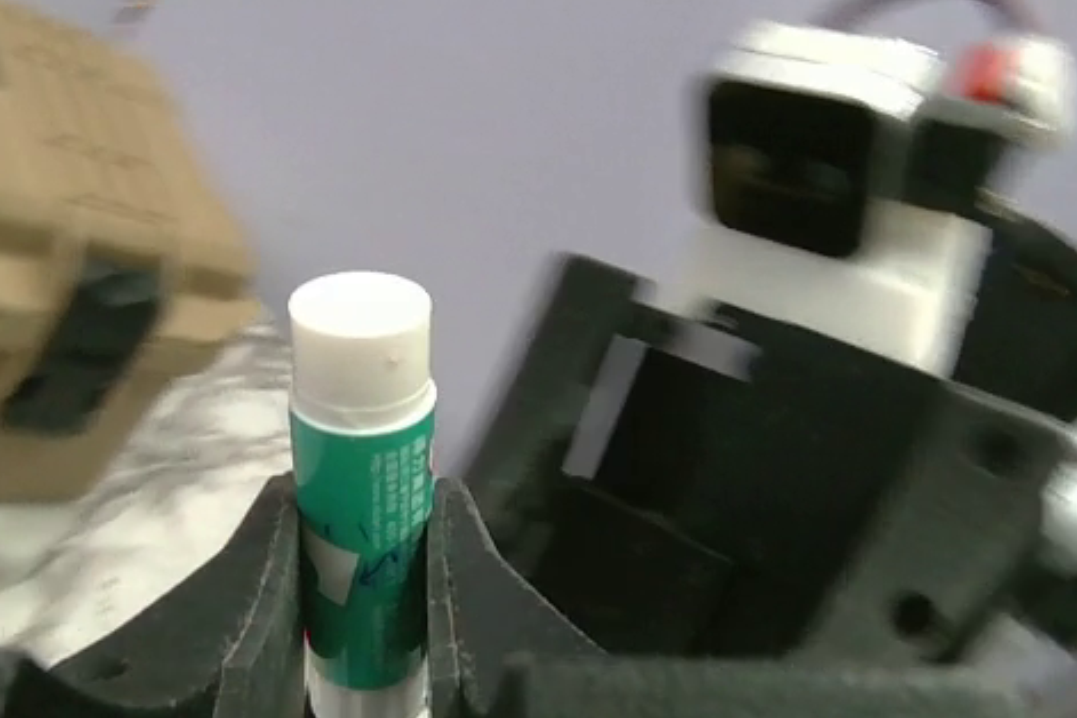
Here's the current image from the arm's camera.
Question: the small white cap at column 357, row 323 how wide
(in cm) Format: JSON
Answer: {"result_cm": 1.6}

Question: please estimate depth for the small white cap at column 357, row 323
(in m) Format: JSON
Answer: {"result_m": 0.106}

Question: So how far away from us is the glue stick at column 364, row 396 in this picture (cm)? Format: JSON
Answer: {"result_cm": 10.7}

